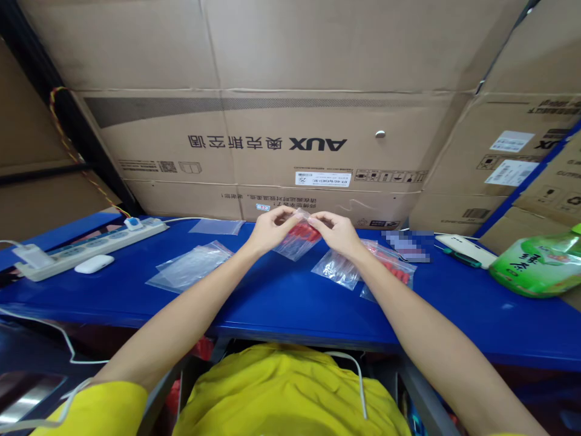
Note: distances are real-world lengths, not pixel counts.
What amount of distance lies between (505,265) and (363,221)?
32.9 centimetres

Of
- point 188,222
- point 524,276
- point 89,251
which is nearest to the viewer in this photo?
point 524,276

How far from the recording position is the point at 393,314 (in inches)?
11.40

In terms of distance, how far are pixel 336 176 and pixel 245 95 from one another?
1.007 ft

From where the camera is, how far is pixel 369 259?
13.02 inches

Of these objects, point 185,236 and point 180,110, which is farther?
point 185,236

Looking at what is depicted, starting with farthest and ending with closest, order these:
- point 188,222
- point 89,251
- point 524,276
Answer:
point 188,222
point 89,251
point 524,276

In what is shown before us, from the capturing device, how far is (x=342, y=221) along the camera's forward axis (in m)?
0.37

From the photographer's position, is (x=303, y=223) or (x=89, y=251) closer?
(x=303, y=223)

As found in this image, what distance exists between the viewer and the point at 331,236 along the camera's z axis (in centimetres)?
36.0

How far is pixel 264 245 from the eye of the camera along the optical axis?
0.35 m

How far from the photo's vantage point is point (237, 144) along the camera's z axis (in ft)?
1.57

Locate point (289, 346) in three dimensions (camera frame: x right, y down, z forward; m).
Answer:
(-0.002, 0.355, 0.397)

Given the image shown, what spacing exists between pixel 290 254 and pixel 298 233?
0.249 ft

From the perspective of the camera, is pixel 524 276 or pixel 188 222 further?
pixel 188 222

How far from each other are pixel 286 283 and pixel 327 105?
19.99 inches

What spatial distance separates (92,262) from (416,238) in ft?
2.79

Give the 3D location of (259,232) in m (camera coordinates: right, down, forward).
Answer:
(-0.059, 0.036, 0.367)

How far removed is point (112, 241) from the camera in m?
0.50

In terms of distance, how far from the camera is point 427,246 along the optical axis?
538 millimetres

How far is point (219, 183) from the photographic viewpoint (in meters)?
0.57

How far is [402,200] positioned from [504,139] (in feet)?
0.84

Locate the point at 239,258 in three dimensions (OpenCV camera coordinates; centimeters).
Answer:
(-8.8, 9.3, 33.7)
